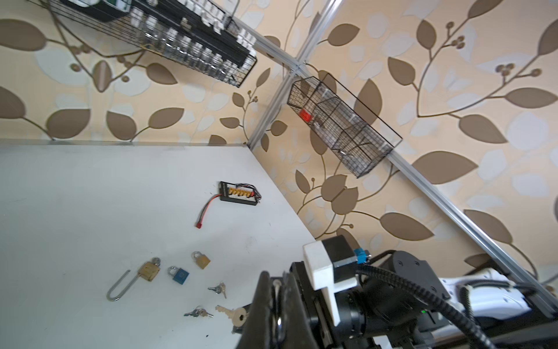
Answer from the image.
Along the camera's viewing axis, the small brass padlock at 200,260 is 0.471 m out.
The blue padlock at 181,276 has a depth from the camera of 0.424 m.
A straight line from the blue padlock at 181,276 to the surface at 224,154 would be 0.490 m long.
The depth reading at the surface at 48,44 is 0.379 m.
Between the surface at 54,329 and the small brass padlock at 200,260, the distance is 0.234 m.
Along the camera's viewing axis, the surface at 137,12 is 0.314 m out.
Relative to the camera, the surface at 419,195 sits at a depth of 0.624 m.
